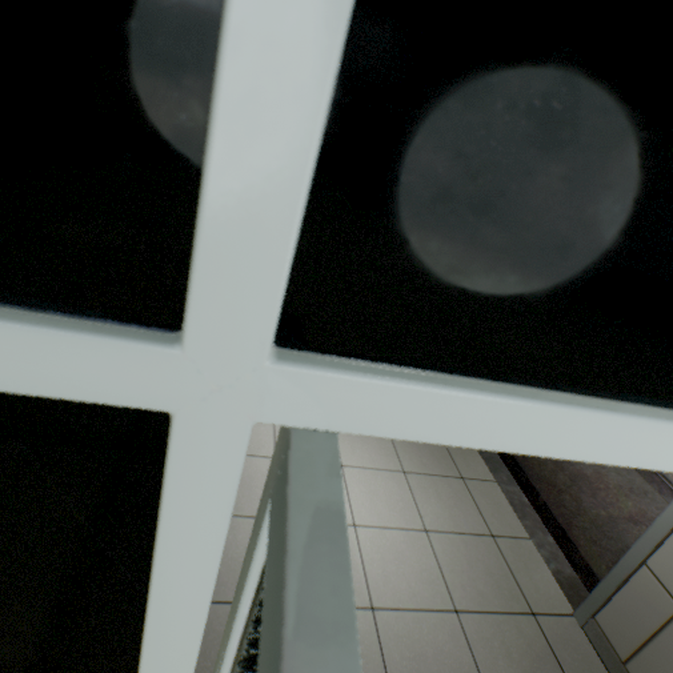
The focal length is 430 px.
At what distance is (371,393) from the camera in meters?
0.40

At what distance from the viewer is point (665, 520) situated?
2.28 meters

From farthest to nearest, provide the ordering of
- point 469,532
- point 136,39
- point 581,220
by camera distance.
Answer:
point 469,532, point 581,220, point 136,39

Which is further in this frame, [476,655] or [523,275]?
[476,655]

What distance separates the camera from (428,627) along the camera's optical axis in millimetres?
2371

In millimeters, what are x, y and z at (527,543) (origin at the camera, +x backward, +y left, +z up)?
(-3090, -1302, -1420)

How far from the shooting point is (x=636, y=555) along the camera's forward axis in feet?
7.86

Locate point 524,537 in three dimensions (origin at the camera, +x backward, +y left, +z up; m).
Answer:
(-3.13, -1.30, -1.40)

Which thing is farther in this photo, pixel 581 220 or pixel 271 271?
pixel 581 220

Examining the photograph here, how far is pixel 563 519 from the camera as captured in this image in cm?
341

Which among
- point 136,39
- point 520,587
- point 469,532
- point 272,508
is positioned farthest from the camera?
point 469,532

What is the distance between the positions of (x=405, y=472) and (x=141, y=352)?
3.25 metres

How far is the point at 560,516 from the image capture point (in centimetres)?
342

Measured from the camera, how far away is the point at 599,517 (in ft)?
11.6

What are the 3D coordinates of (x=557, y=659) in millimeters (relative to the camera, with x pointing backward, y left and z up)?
(-2439, -1176, -1727)

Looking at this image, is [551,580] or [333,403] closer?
[333,403]

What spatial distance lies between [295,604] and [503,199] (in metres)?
0.33

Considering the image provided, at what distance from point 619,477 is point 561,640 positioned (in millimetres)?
2077

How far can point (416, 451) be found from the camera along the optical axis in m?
3.61

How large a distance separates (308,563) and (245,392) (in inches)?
5.7

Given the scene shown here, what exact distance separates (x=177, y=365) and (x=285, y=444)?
135mm

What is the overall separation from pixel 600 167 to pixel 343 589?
1.23 feet

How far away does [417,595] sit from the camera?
8.23 feet
